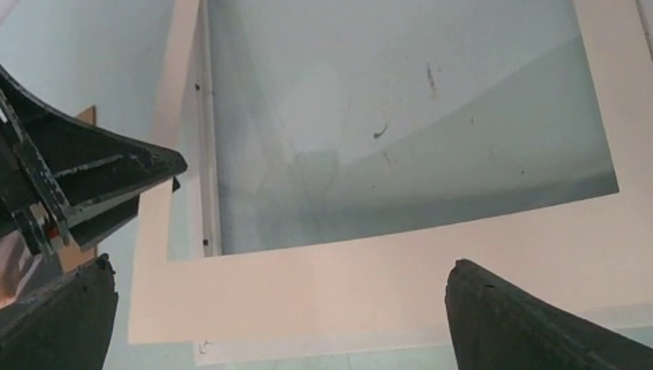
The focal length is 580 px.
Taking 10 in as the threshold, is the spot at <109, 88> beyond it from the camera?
Yep.
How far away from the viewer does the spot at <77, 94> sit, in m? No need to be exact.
The camera is 0.64 m from the spot at <77, 94>.
